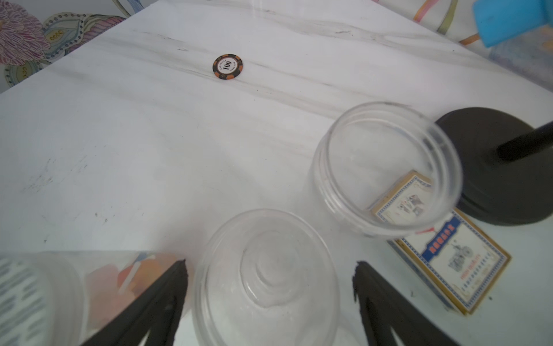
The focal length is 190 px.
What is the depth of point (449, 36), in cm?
28.3
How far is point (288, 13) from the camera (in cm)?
28.9
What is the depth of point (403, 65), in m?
0.24
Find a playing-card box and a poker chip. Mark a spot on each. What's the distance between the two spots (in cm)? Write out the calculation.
Playing-card box: at (454, 260), depth ≈ 14.8 cm
Poker chip: at (227, 67), depth ≈ 25.4 cm
Offset across the image ≈ 27.3 cm
Depth offset = 25.4 − 14.8 = 10.6 cm
Distance = √(offset across the image² + depth offset²) = √(27.3² + 10.6²) = 29.3 cm
